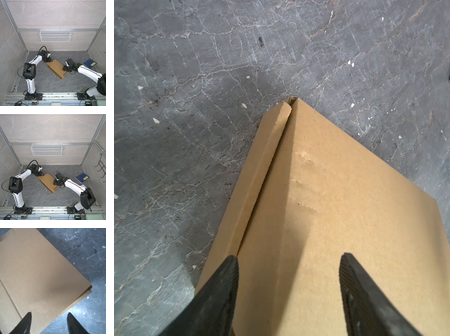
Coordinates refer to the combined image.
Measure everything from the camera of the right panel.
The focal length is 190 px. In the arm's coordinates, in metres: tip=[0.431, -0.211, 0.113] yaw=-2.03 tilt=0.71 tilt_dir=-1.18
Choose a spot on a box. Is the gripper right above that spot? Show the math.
Box: pixel (341, 203)
Spot straight below the gripper: (286, 267)
Gap right in the picture ≈ 0.056 m
Gap up in the picture ≈ 0.022 m
Picture right, in the arm's axes = (cos(yaw), sin(yaw)) = (cos(-2.03), sin(-2.03)) = (-0.443, -0.896)
Picture up, in the arm's axes = (-sin(yaw), cos(yaw)) = (0.896, -0.443)
Move = gap right * picture right + gap up * picture up = 0.056 * (-0.443, -0.896) + 0.022 * (0.896, -0.443) = (-0.005, -0.060) m
Goal = tip + move = (0.431, -0.211) + (-0.005, -0.060) = (0.426, -0.271) m
Length of the move = sqrt((-0.005)^2 + (-0.060)^2) = 0.060 m
Lined up (within 0.02 m)? 0.060 >= 0.02, so no
